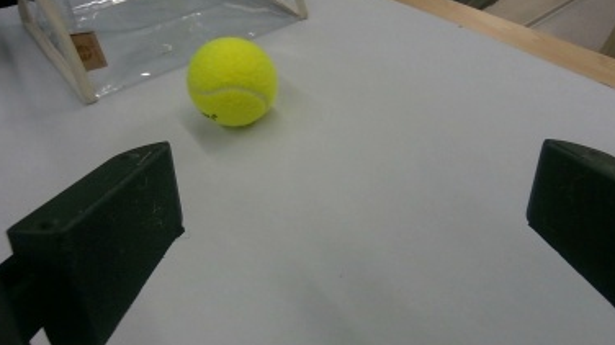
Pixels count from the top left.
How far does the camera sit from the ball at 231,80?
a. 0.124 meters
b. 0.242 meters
b.
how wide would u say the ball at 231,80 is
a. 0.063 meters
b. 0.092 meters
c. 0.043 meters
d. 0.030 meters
a.
